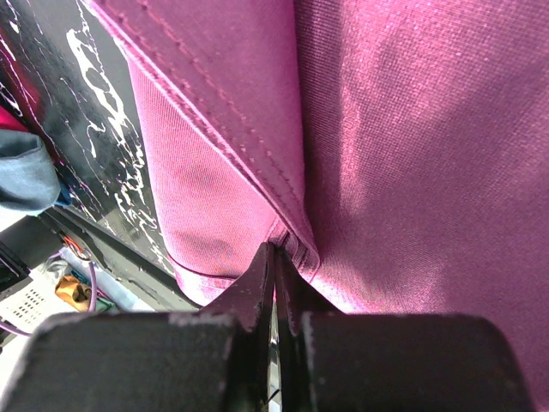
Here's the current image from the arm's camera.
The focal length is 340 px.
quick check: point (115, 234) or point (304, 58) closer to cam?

point (304, 58)

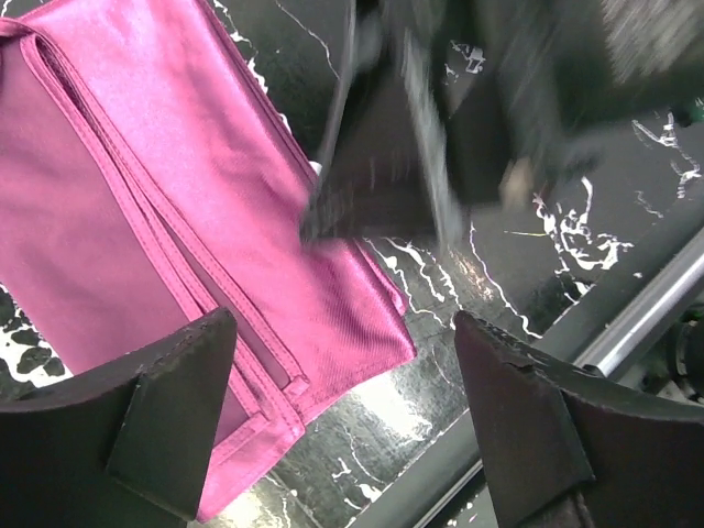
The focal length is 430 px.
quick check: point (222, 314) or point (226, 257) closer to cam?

point (222, 314)

